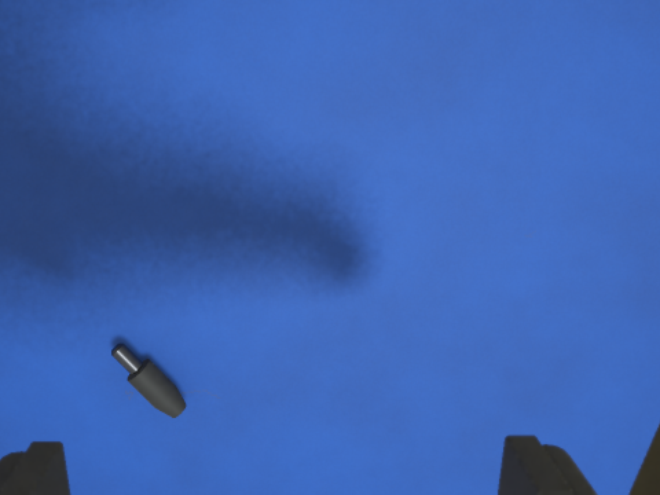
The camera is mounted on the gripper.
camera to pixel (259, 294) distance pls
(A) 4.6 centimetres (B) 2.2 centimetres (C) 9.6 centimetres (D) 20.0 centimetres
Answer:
D
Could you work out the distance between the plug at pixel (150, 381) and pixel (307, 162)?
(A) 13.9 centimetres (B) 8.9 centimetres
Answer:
B
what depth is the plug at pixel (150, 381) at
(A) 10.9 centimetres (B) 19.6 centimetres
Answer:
B
